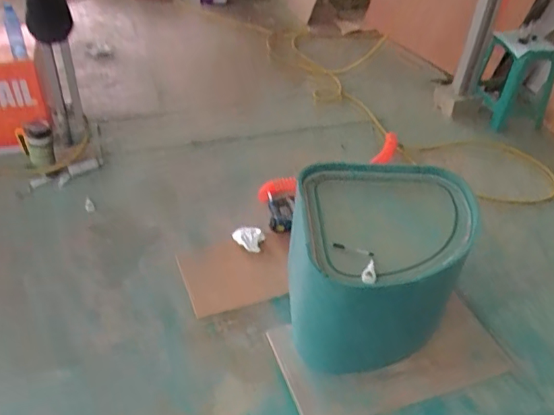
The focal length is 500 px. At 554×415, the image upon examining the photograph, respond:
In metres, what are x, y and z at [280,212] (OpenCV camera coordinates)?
(0.015, 0.020, 2.068)

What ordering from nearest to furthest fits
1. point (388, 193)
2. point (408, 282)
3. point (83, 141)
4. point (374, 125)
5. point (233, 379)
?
point (408, 282), point (233, 379), point (388, 193), point (83, 141), point (374, 125)

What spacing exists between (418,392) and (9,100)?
221.4 centimetres

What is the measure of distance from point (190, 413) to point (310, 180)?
79.2 centimetres

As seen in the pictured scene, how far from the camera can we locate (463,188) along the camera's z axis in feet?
5.232

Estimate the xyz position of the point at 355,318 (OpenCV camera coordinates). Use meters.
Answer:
(0.215, 0.306, 1.390)

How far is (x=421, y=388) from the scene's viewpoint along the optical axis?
4.984 feet

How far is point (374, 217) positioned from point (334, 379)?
1.736 ft

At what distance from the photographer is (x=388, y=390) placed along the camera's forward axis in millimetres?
1501

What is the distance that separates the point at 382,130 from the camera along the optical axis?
2.424 metres

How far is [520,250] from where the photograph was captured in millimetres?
2018

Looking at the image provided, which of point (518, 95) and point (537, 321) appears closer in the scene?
point (537, 321)

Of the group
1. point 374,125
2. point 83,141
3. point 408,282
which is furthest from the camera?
point 374,125

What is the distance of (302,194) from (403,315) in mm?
465

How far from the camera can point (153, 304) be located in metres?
1.768

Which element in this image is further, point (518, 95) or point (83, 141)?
point (518, 95)

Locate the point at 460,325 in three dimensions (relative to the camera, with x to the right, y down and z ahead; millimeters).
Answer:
(618, 398, 1698)

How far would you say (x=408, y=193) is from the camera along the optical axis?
1658 mm

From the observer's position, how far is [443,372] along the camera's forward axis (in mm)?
1564

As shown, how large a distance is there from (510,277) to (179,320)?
48.31 inches

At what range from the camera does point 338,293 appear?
135.1cm

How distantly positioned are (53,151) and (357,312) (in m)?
1.675

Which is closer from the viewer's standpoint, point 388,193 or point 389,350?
point 389,350
